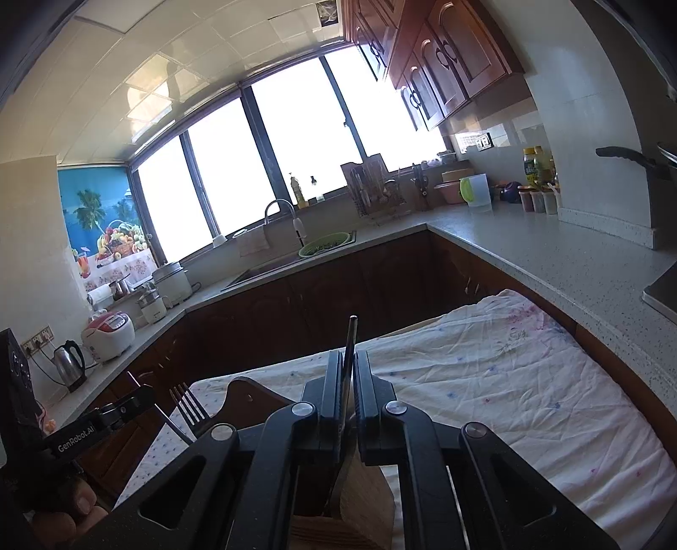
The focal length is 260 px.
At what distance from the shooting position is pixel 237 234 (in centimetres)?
182.0

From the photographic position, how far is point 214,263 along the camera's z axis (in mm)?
1865

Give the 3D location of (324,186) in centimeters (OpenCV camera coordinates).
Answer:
(-14.3, -75.7, 179.1)

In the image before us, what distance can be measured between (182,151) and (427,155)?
2.029 m

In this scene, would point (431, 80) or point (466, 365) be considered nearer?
point (466, 365)

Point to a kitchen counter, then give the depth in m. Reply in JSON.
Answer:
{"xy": [528, 253], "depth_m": 0.465}

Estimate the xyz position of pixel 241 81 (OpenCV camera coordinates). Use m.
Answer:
(-0.829, -1.692, 1.473)

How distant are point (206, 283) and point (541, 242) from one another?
212.8 cm

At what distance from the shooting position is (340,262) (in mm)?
1235

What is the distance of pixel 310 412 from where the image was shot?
0.244ft

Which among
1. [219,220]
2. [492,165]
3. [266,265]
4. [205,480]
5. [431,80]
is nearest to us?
[205,480]

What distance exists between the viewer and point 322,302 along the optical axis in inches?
51.47

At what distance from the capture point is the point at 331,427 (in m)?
0.073

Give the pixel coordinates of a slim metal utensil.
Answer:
(350, 338)

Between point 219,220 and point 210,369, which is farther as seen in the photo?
point 219,220

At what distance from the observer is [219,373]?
149.8cm

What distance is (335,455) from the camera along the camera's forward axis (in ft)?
0.216

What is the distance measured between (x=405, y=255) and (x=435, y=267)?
158 mm

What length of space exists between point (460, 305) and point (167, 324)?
4.790 ft
